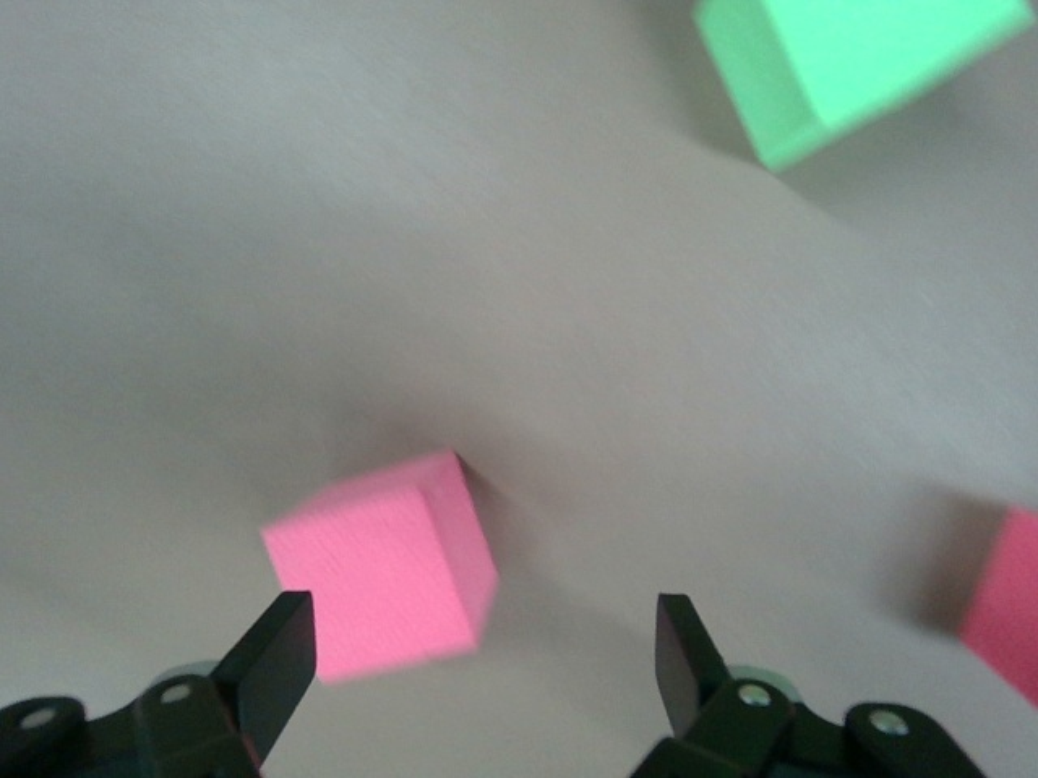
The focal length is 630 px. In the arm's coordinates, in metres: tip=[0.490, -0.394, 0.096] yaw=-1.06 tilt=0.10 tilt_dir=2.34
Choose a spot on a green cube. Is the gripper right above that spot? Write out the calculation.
Green cube: at (813, 68)
Where the gripper would land: (523, 513)
Error right in the image ~ 0.092 m
Error up in the image ~ 0.152 m
Image right, in the arm's axes = (cos(yaw), sin(yaw)) = (cos(-1.06), sin(-1.06)) = (0.489, -0.872)
Image up, in the arm's axes = (-sin(yaw), cos(yaw)) = (0.872, 0.489)
Move = error right * image right + error up * image up = 0.092 * (0.489, -0.872) + 0.152 * (0.872, 0.489) = (0.178, -0.006) m
Target = tip + move = (0.490, -0.394) + (0.178, -0.006) = (0.668, -0.400) m
Length of the move = sqrt(0.178**2 + (-0.006)**2) = 0.178 m
Lined up (within 0.02 m)? 0.178 >= 0.02, so no
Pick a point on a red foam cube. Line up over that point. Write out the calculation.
Red foam cube: at (386, 547)
Where the gripper would land: (523, 513)
Error right in the image ~ -0.040 m
Error up in the image ~ 0.005 m, ignoring height (the point only appears below the landing spot because of the viewpoint)
Image right, in the arm's axes = (cos(yaw), sin(yaw)) = (cos(-1.06), sin(-1.06)) = (0.489, -0.872)
Image up, in the arm's axes = (-sin(yaw), cos(yaw)) = (0.872, 0.489)
Move = error right * image right + error up * image up = -0.040 * (0.489, -0.872) + 0.005 * (0.872, 0.489) = (-0.015, 0.037) m
Target = tip + move = (0.490, -0.394) + (-0.015, 0.037) = (0.475, -0.357) m
Length of the move = sqrt((-0.015)**2 + 0.037**2) = 0.040 m
Lined up before the move (within 0.02 m)? 0.040 >= 0.02, so no
